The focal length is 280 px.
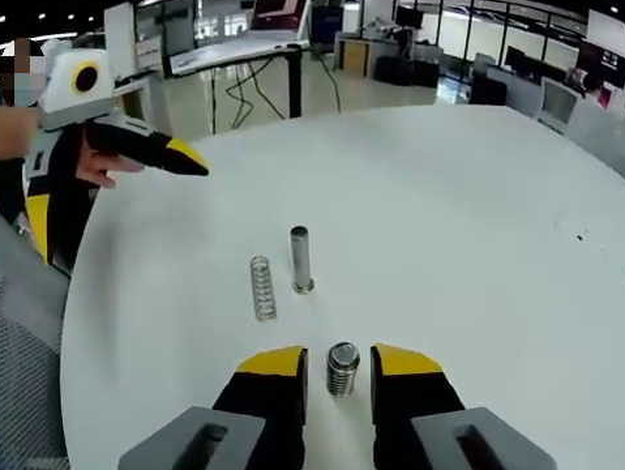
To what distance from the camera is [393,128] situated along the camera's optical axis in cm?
48.1

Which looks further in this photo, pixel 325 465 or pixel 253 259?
pixel 253 259

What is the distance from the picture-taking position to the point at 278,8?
47.4cm

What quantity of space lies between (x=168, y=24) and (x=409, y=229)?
5676 mm

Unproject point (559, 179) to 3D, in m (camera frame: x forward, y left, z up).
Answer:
(0.364, -0.469, 0.104)

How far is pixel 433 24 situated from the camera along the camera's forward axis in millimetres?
3906

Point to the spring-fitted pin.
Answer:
[342, 372]

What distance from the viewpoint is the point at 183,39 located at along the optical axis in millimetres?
3683

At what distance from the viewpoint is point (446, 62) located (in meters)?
4.124

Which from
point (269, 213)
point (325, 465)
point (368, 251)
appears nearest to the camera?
point (325, 465)

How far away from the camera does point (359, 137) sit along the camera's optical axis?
44.3 centimetres

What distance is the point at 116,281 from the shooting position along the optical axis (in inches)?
8.59

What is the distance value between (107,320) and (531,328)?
361 mm

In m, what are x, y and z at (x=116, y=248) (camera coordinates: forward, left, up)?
(0.253, 0.219, -0.016)

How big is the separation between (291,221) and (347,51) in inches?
199.29

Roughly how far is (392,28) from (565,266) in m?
5.353

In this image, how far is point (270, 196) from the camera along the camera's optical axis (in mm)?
313

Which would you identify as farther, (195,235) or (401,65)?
(401,65)
